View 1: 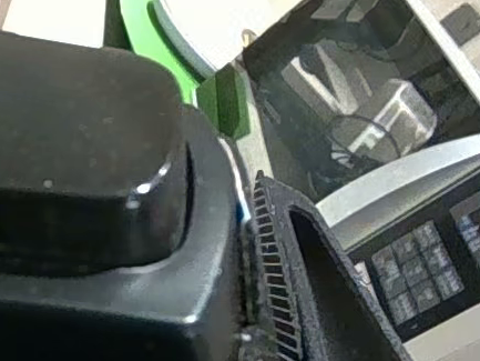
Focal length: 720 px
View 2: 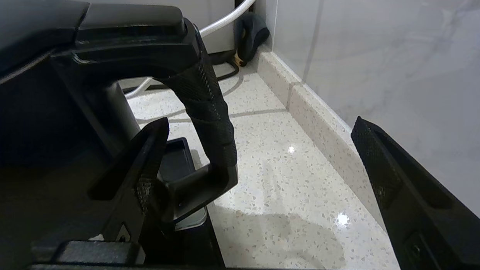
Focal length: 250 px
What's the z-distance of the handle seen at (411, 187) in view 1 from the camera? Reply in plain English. From the lens, the handle seen at (411, 187) in view 1 is about 50.6 centimeters away.
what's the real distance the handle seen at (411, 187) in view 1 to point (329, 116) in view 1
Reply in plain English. The distance separating the handle seen at (411, 187) in view 1 and point (329, 116) in view 1 is roughly 14.7 centimeters.
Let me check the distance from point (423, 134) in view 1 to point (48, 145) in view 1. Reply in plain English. distance from point (423, 134) in view 1 to point (48, 145) in view 1 is roughly 49.8 centimeters
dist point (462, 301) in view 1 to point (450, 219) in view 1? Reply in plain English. Point (462, 301) in view 1 and point (450, 219) in view 1 are 6.1 centimeters apart.
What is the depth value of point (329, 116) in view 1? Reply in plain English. The range from the camera to point (329, 116) in view 1 is 63.4 centimeters.
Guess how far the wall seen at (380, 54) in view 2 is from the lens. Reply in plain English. The wall seen at (380, 54) in view 2 is at a depth of 20.9 centimeters.
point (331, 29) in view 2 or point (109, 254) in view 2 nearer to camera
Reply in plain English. Point (331, 29) in view 2 and point (109, 254) in view 2 differ in depth, and the closer of them is point (109, 254) in view 2.
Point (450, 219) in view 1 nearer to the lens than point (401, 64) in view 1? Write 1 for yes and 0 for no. 1
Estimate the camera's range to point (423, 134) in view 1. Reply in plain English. The z-distance from the camera to point (423, 134) in view 1 is 53.7 centimeters.
